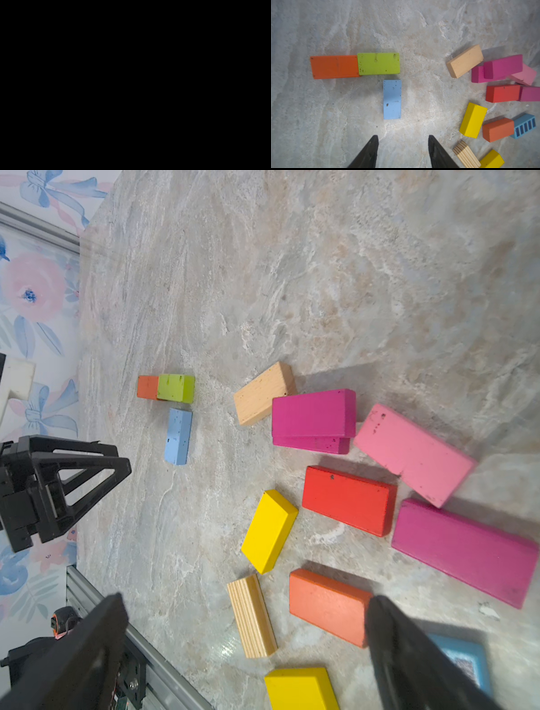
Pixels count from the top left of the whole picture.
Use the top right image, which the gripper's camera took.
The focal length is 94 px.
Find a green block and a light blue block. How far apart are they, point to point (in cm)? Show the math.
Green block: at (378, 63), depth: about 14.0 cm
Light blue block: at (392, 99), depth: about 15.0 cm
Offset across the image: about 5.5 cm
Depth offset = 15.0 - 14.0 = 1.0 cm
Straight-line distance = sqrt(offset across the image^2 + depth offset^2) = sqrt(5.5^2 + 1.0^2) = 5.6 cm
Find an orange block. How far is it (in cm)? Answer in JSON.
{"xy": [334, 66], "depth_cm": 13.3}
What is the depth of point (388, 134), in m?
0.172
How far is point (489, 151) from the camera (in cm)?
21.5
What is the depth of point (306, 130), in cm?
15.1
